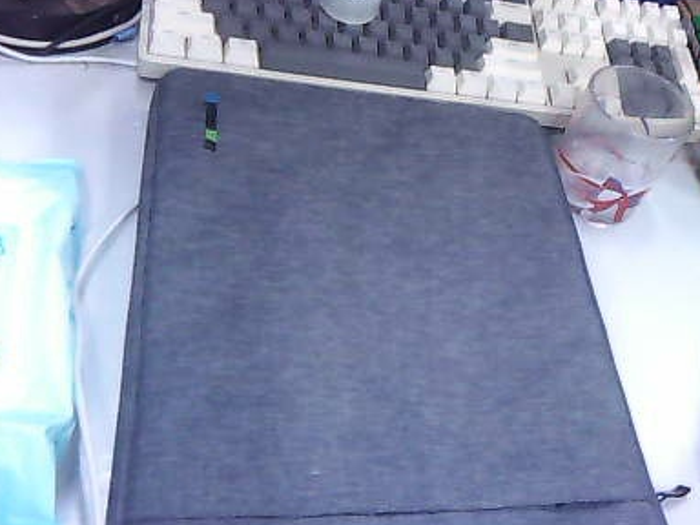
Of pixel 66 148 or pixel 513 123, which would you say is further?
pixel 513 123

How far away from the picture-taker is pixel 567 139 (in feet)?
1.93

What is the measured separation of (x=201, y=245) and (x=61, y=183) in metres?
0.08

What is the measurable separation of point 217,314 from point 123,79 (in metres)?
0.22

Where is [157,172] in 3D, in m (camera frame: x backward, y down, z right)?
(-0.510, -0.053, -0.113)

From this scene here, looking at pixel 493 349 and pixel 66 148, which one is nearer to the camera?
pixel 493 349

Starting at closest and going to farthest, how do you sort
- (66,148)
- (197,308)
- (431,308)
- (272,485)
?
(272,485) < (197,308) < (431,308) < (66,148)

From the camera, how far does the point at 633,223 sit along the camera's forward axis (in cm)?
60.7

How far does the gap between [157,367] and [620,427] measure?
0.834 ft

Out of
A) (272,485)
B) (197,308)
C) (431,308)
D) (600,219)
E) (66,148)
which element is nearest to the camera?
(272,485)

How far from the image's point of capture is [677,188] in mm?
647

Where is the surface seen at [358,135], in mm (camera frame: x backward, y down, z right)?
(-561, -85, 6)

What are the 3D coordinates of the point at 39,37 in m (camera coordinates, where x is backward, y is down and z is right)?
(-0.578, -0.147, -0.202)

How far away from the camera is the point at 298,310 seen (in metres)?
0.47

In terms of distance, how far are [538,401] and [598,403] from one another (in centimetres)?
3.7

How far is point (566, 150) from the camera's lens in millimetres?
587

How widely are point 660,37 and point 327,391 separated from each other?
44.7cm

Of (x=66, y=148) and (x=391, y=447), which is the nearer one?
(x=391, y=447)

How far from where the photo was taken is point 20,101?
0.56 m

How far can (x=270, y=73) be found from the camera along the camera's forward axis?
0.58m

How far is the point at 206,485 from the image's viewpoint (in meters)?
0.39

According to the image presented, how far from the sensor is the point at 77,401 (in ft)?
1.27

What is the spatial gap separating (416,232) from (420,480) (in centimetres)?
16.8
